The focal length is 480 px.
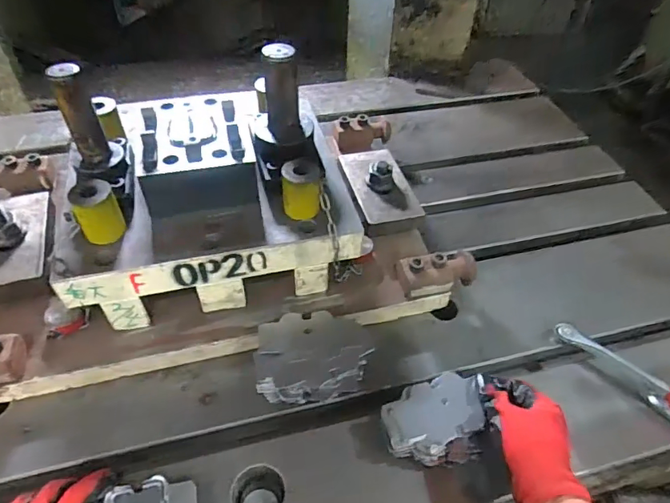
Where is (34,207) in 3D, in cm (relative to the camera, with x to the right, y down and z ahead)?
(-40.0, -5.9, 64.2)

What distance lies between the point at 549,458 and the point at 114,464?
431 mm

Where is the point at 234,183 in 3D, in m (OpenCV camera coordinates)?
(-0.120, -0.083, 0.578)

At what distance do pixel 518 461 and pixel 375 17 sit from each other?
1.090 meters

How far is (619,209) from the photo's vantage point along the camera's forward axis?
837 millimetres

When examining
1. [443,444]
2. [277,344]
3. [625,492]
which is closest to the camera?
[443,444]

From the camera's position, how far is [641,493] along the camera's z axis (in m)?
0.729

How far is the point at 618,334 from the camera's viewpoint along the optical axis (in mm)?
699

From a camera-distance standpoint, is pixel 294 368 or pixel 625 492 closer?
pixel 294 368

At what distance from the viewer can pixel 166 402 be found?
1.775 feet

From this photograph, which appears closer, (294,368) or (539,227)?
(294,368)

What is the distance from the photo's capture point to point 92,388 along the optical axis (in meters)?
0.540

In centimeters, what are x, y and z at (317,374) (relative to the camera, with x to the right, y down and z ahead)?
(-1.8, 12.9, 50.0)

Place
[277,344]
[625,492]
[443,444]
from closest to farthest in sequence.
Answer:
[443,444] → [277,344] → [625,492]

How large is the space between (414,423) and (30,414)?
0.419m

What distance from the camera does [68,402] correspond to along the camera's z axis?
0.531 m

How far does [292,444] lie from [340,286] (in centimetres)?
20.4

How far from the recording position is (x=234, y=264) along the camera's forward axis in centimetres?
52.3

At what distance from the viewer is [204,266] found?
0.514 meters

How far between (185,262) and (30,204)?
0.296m

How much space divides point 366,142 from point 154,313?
1.520 feet

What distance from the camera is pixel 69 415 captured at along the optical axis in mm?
523
